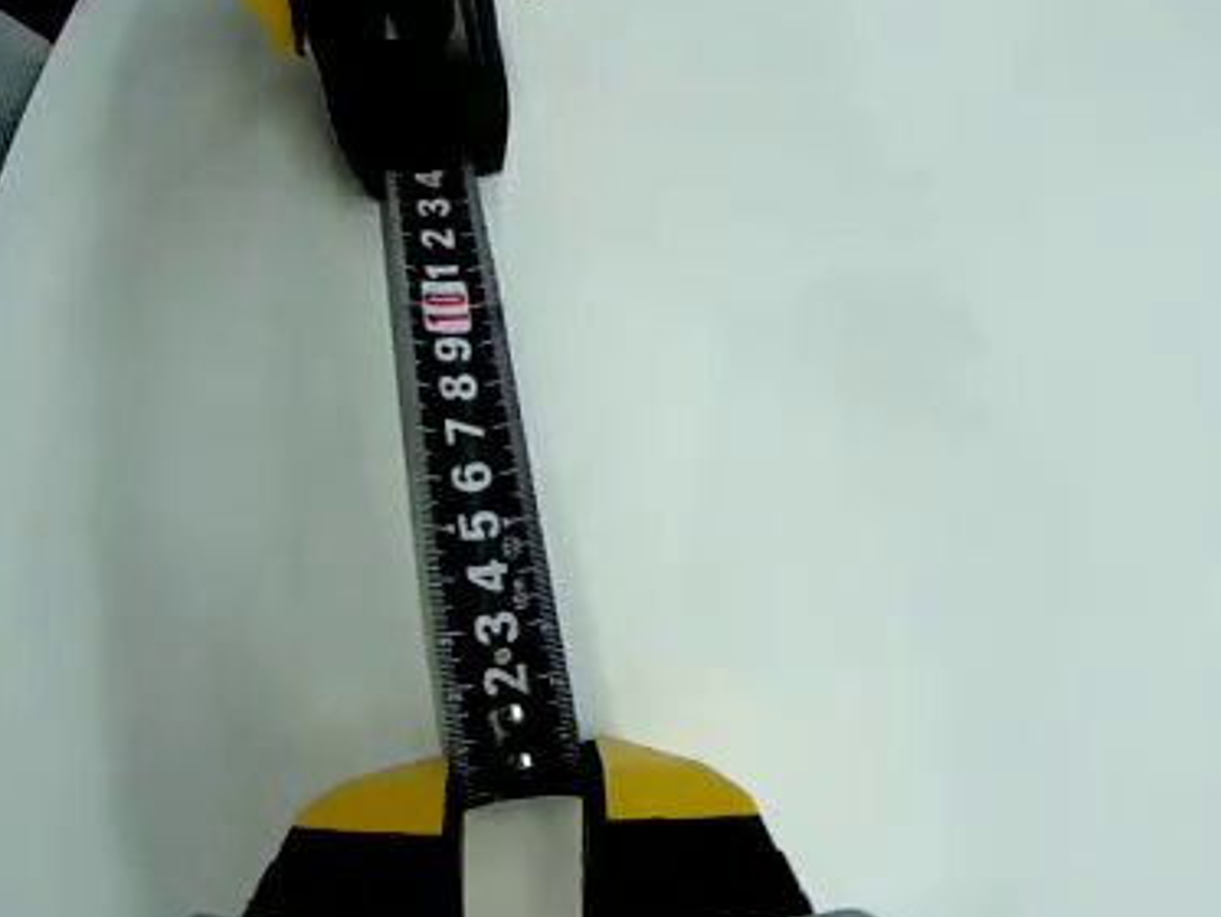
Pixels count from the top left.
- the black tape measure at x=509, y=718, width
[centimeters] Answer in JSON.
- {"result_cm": 2.3}
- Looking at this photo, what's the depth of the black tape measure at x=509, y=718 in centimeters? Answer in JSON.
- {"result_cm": 11.7}
